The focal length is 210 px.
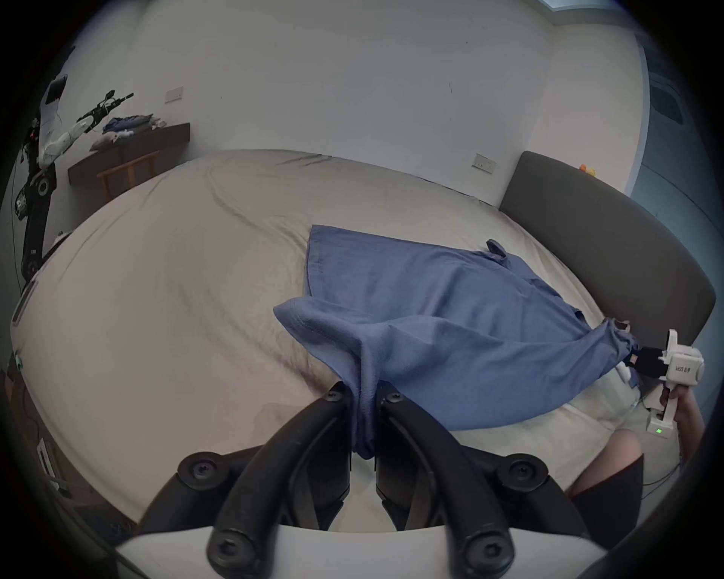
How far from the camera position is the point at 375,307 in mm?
263

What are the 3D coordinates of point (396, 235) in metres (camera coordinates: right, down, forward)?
(0.077, -0.125, 0.471)

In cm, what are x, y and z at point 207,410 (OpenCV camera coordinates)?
(-14.2, 11.1, 14.3)

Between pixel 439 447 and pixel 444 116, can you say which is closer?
pixel 439 447

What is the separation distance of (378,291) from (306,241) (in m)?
0.17

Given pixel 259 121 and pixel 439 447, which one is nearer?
pixel 439 447

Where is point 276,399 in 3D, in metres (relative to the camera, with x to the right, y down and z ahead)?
(-0.079, 0.101, 0.173)

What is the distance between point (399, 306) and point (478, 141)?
141.4 cm

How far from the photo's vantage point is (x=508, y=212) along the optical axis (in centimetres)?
118.8

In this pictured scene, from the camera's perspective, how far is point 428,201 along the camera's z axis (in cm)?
78.5

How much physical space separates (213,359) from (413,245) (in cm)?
38.0

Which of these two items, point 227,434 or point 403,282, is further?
point 403,282

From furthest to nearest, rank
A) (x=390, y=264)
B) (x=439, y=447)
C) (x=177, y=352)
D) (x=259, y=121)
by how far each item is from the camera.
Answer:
(x=259, y=121)
(x=390, y=264)
(x=177, y=352)
(x=439, y=447)

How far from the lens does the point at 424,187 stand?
3.225ft

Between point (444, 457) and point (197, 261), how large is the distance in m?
0.38

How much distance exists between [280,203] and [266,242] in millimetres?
192

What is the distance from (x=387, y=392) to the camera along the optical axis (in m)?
0.09

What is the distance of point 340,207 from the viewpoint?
20.65 inches

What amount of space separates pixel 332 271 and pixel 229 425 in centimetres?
23.7

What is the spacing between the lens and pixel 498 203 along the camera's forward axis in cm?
130.2

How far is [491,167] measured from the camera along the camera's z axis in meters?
1.14

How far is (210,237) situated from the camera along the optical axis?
0.33 m

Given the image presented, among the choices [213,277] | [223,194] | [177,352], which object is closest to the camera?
[177,352]
